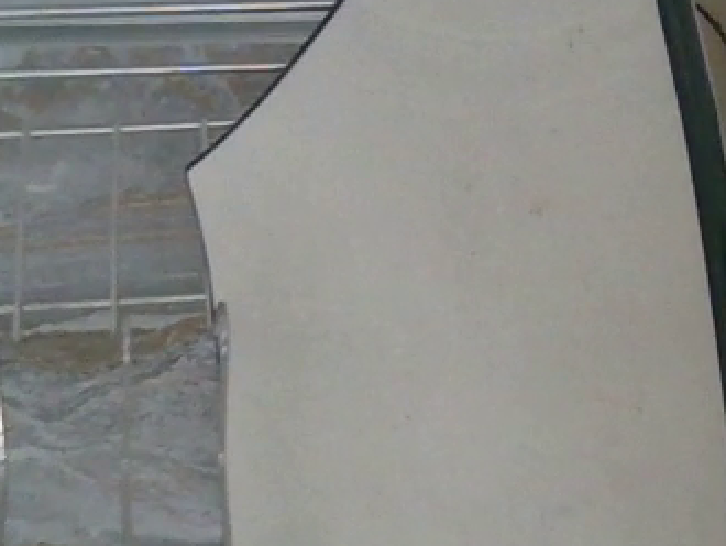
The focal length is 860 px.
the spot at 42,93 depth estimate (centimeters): 34.7
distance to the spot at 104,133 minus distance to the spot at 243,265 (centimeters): 7.3
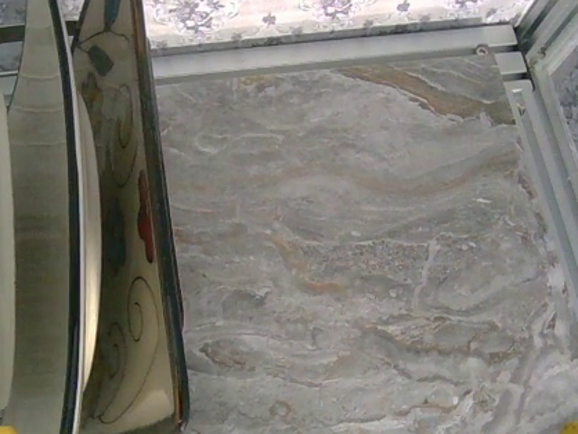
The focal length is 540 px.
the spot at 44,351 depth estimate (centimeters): 17.1
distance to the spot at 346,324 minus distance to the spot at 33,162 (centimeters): 18.2
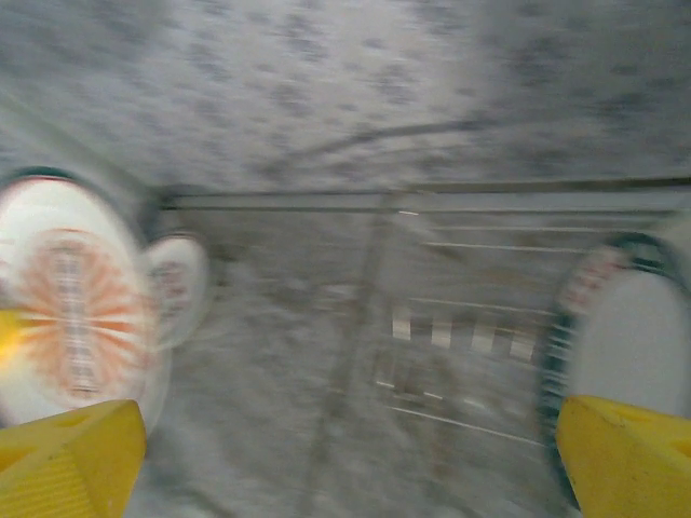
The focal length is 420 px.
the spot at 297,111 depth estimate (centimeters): 44.5
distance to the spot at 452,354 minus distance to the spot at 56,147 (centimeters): -21.9
